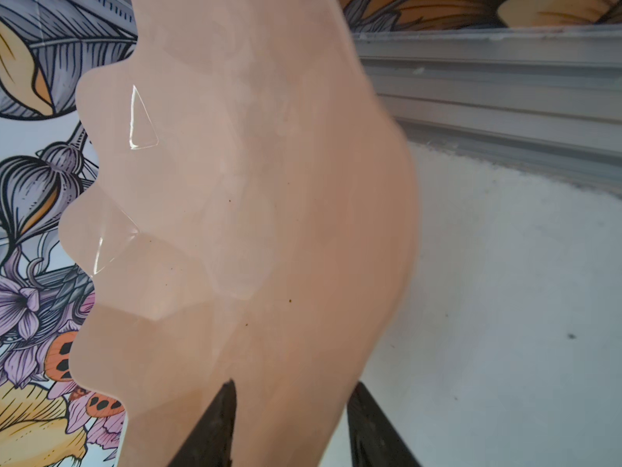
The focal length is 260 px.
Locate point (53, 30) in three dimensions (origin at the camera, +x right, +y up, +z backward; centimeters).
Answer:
(-16.1, 11.8, -15.8)

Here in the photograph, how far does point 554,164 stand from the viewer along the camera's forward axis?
3.80 inches

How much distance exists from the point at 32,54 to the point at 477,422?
0.293 m

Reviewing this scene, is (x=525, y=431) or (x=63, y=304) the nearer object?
(x=525, y=431)

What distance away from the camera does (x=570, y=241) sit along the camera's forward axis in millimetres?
90

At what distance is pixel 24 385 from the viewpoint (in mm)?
201

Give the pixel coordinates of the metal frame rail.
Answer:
(531, 92)

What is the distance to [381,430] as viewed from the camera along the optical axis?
6.8 centimetres

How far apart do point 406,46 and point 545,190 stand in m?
0.126

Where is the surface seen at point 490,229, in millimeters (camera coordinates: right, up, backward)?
(65, 1, -102)

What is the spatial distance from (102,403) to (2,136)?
259 mm

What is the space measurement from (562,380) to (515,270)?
0.112 ft

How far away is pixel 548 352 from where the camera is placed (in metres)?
0.090

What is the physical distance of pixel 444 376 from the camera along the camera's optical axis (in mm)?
105

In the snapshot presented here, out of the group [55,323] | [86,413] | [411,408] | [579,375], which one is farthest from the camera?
[86,413]

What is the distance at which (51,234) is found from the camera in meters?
0.187

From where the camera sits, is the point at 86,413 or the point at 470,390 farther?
the point at 86,413

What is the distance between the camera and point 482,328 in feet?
0.329
